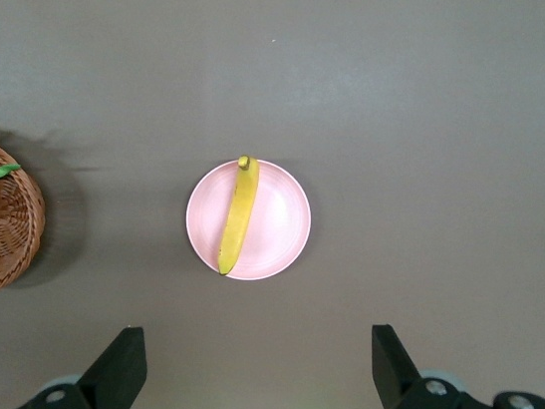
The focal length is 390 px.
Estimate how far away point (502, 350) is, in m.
0.71
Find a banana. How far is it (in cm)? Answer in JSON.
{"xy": [247, 177], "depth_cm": 59.2}
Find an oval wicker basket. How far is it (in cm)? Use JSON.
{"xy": [1, 243], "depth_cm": 59.8}
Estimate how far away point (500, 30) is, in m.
0.62
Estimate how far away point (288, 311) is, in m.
0.67
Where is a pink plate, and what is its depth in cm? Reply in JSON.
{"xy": [276, 236], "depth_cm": 63.9}
